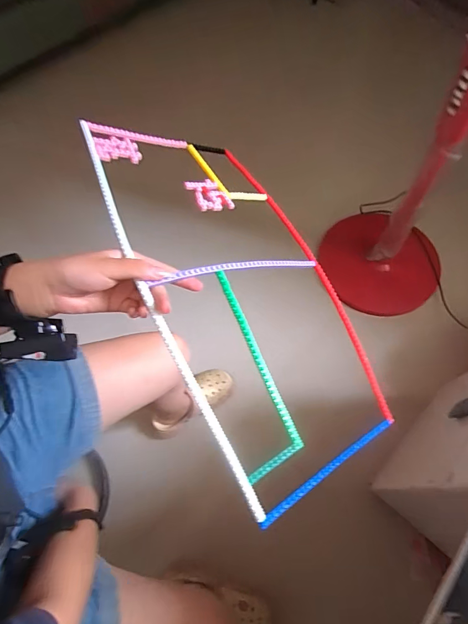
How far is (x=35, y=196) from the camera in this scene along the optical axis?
1.775 metres

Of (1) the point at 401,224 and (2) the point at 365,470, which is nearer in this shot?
(2) the point at 365,470

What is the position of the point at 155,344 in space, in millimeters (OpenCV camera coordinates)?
(-125, 56, 560)

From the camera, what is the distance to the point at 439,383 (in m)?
0.925

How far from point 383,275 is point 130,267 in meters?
1.046

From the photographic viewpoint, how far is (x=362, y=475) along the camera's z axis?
963 mm

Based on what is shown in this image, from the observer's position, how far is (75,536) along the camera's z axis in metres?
0.404

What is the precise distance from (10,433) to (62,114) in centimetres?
155.3

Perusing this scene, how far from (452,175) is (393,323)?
3.543ft

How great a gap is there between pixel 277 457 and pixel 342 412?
841 mm

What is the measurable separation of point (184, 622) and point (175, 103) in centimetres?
200.1

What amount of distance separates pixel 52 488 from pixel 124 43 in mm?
1612

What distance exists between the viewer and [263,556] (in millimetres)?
927

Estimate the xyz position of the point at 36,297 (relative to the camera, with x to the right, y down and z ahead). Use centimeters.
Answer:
(-18.6, -1.1, 34.0)

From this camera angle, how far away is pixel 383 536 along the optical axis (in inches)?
33.90

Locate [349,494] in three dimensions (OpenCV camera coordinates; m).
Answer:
(0.347, 0.548, 0.961)

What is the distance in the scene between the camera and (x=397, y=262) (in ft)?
3.925

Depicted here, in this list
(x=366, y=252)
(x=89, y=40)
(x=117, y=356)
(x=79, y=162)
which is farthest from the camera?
(x=79, y=162)

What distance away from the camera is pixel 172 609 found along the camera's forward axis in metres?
0.426

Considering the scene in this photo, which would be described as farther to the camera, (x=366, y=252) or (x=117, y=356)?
(x=366, y=252)

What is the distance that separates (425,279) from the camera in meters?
1.174

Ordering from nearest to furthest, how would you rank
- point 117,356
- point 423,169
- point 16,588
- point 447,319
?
point 16,588 < point 117,356 < point 423,169 < point 447,319

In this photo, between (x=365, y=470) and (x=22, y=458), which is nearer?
(x=22, y=458)
